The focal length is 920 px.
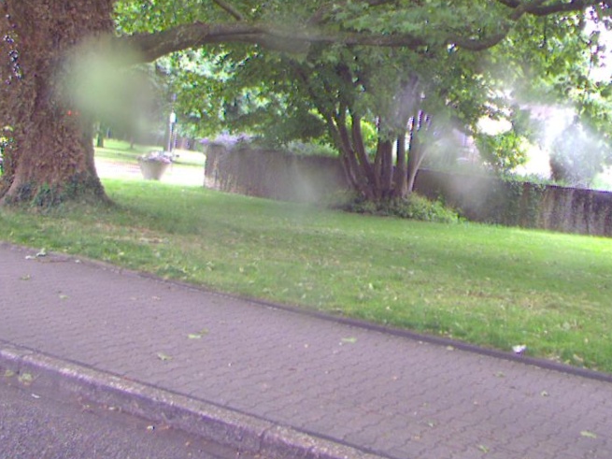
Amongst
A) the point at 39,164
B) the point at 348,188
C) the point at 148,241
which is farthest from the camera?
the point at 348,188

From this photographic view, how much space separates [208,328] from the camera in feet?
25.4

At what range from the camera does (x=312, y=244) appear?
46.9ft

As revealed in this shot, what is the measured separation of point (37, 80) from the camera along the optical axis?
13336 millimetres

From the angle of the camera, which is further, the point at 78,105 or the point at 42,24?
the point at 78,105

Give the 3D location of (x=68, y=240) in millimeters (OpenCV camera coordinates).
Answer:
(-2847, 117, 11235)

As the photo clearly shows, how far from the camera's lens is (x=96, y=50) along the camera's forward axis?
13512 millimetres

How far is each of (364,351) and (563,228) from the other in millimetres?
19455

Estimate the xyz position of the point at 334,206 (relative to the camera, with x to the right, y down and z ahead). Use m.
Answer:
(0.83, -0.66, 26.17)

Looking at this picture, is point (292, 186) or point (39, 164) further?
point (292, 186)

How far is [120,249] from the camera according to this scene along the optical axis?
11.0 meters

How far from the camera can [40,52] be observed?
13042 mm

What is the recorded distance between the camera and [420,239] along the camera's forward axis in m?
17.9

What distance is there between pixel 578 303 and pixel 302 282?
328 cm

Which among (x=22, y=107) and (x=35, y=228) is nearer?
(x=35, y=228)

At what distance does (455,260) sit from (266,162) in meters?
15.6

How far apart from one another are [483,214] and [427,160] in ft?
9.06

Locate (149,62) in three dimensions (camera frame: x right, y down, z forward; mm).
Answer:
(-2327, -2420, 13865)

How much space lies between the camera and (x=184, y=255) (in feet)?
35.7

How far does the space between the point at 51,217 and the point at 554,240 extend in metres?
12.7

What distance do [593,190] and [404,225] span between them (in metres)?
7.11

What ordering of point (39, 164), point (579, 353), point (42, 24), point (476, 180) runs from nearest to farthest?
point (579, 353) → point (42, 24) → point (39, 164) → point (476, 180)

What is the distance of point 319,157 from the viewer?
94.7 feet
